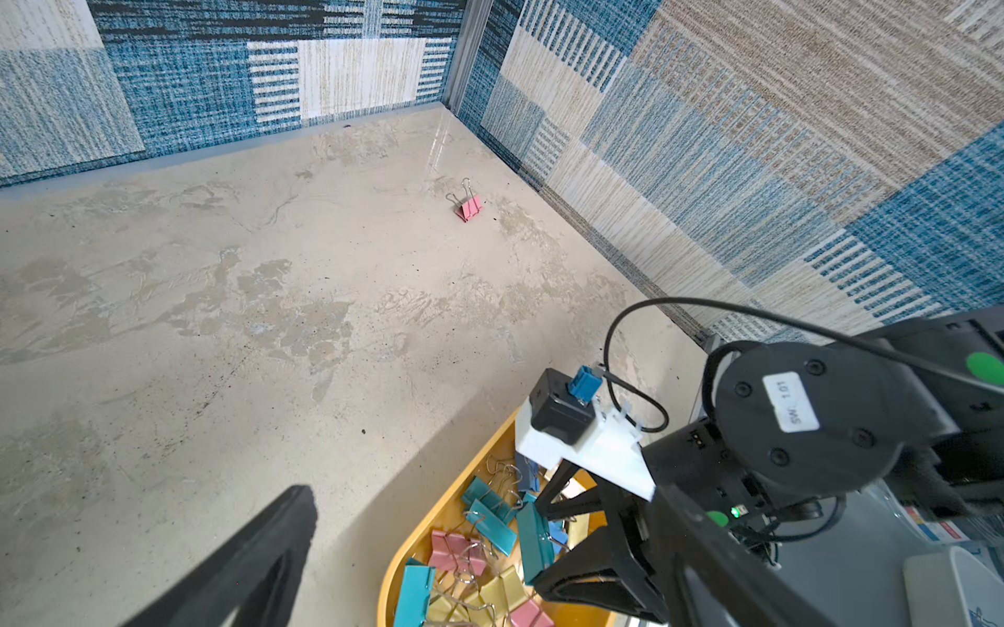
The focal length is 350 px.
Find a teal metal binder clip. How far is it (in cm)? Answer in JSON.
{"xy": [535, 538], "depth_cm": 27.7}
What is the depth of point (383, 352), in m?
0.403
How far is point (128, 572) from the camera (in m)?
0.245
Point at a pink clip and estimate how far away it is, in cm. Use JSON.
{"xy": [458, 552], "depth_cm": 31.6}
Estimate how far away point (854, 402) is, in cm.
15.0
